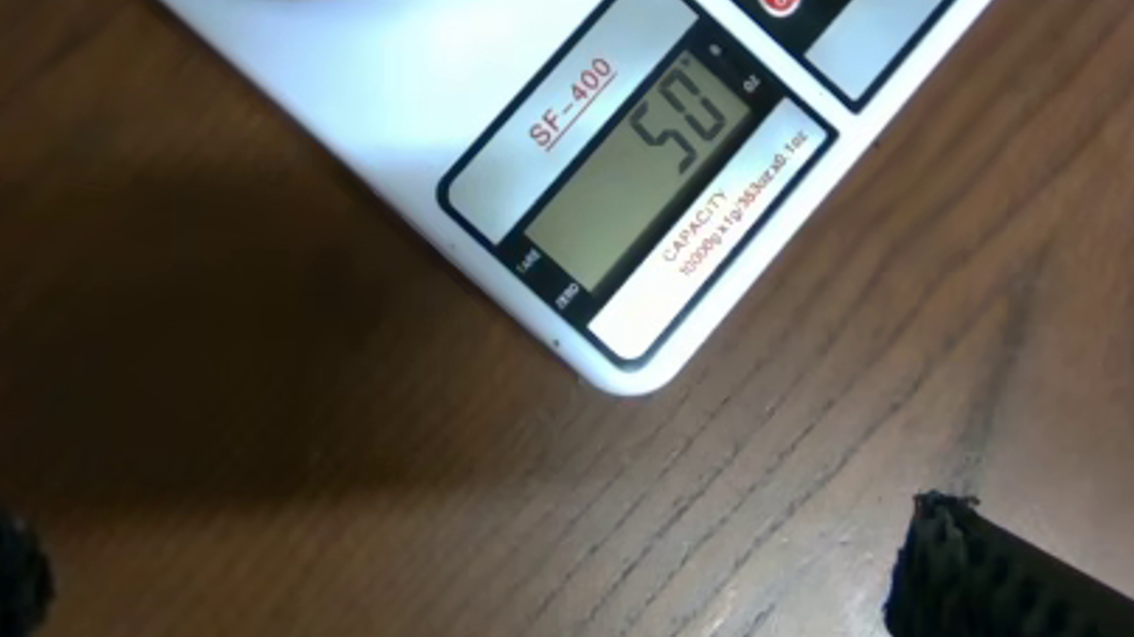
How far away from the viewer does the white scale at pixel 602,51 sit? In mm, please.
182
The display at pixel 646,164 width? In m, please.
0.019
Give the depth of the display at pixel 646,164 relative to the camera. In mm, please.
181
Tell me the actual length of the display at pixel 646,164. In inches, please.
2.0
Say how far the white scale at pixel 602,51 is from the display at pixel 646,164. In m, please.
0.024
